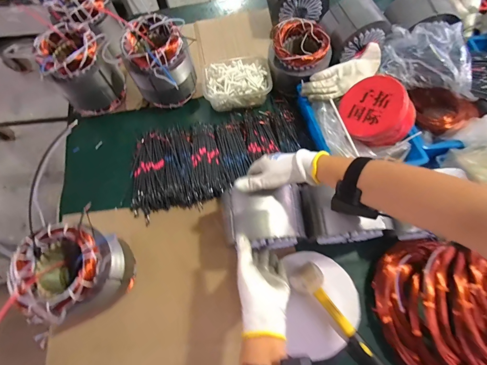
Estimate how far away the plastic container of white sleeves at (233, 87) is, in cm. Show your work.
Edge pixels: (204, 84), (272, 84)
True size ≈ 17.6 cm
Size in pixels = 272 - 204 = 68 px
Focal length ≈ 280 px
Depth = focal length × true size / size in pixels = 280 × 17.6 / 68 = 72.5 cm
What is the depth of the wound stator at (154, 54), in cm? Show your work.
Edge pixels: (158, 13), (158, 107)
True size ≈ 23.2 cm
Size in pixels = 107 - 13 = 94 px
Depth = focal length × true size / size in pixels = 280 × 23.2 / 94 = 69.1 cm
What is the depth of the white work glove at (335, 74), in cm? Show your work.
Edge pixels: (301, 94), (380, 50)
True size ≈ 20.9 cm
Size in pixels = √((380 - 301)² + (94 - 50)²) = 90 px
Depth = focal length × true size / size in pixels = 280 × 20.9 / 90 = 65.0 cm
